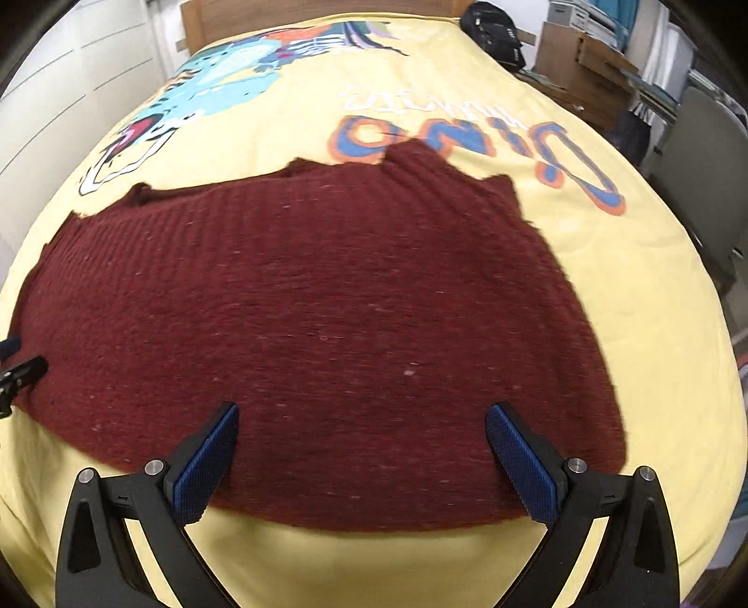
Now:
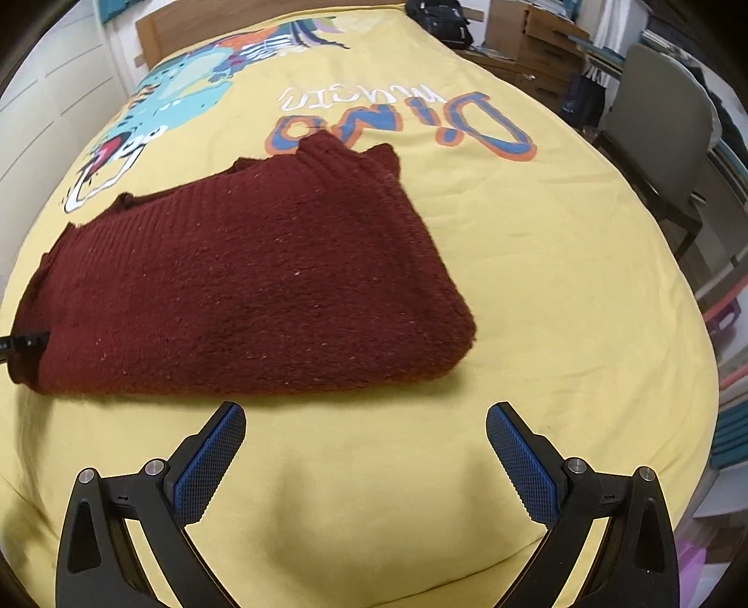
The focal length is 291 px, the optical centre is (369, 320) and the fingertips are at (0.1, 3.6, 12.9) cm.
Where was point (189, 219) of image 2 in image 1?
[223, 241]
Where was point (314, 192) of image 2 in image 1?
[420, 230]
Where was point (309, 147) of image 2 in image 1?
[402, 159]
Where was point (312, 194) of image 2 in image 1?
[417, 232]
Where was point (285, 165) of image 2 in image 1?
[369, 179]
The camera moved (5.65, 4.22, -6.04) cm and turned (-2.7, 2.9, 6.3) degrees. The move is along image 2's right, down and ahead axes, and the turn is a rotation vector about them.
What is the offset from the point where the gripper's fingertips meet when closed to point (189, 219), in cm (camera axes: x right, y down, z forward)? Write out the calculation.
Same point in image 1: (223, 241)
Lens distortion: too large to triangulate
Depth ≈ 20.0 cm
Right of the camera ≈ -15.2 cm
Down from the camera ≈ -8.5 cm
Offset = (right, down, depth) − fingertips = (-15.2, -8.5, 20.0) − (0.1, 3.6, 12.9) = (-15.3, -12.1, 7.1) cm
Would closing now pinch that exact spot? no
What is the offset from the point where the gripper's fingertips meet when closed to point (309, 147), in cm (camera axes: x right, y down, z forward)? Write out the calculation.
Same point in image 1: (402, 159)
Lens distortion: too large to triangulate
Depth ≈ 22.4 cm
Right of the camera ≈ -5.3 cm
Down from the camera ≈ -15.5 cm
Offset = (right, down, depth) − fingertips = (-5.3, -15.5, 22.4) − (0.1, 3.6, 12.9) = (-5.4, -19.1, 9.5) cm
Would closing now pinch that exact spot? no
